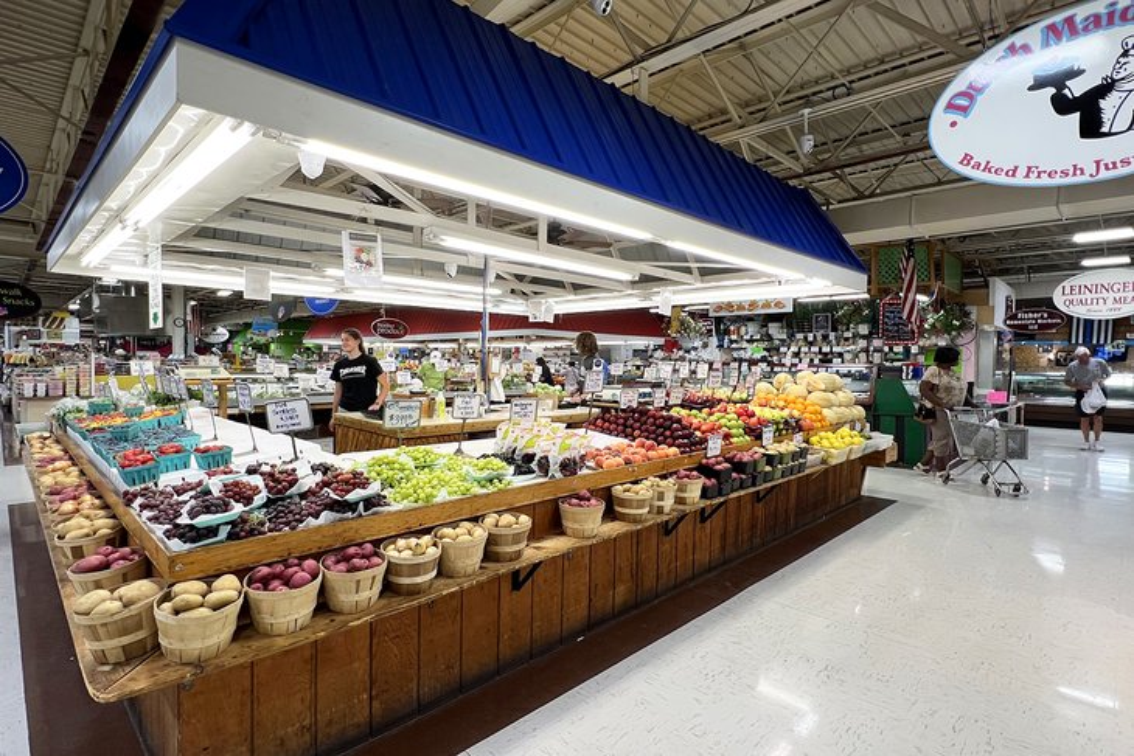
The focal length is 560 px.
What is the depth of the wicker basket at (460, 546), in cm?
269.9
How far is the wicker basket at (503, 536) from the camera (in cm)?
294.9
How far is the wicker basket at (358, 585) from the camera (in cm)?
230.3
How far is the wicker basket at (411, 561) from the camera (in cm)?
249.8
